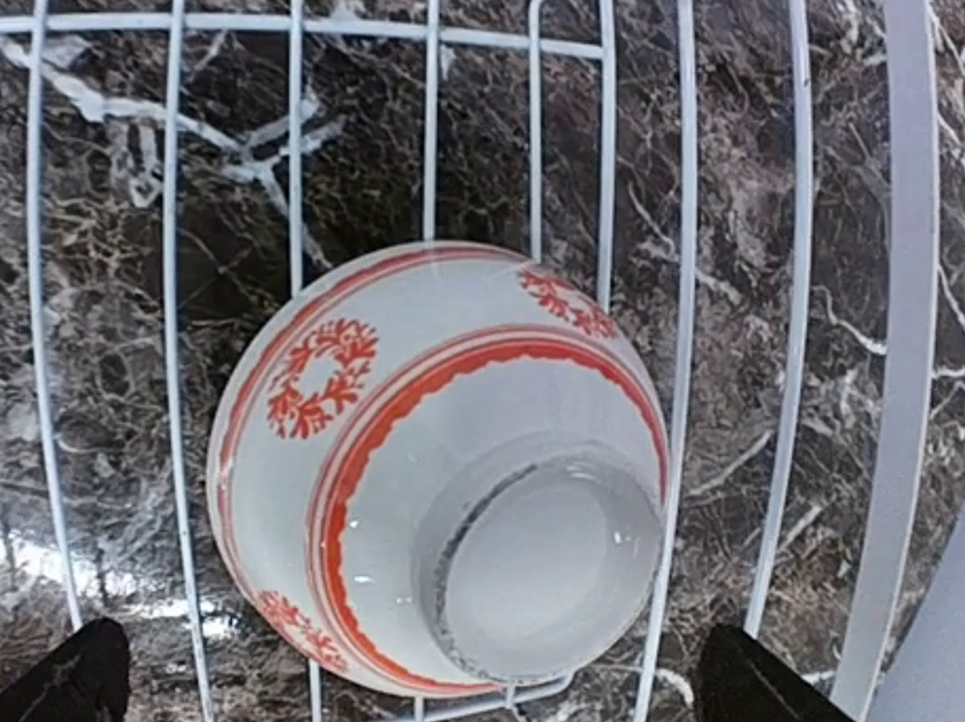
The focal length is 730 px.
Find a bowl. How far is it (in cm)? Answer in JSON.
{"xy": [438, 473], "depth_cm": 12.2}
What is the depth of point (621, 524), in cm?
12.4
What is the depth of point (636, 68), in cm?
21.1
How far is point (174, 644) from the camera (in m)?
0.19
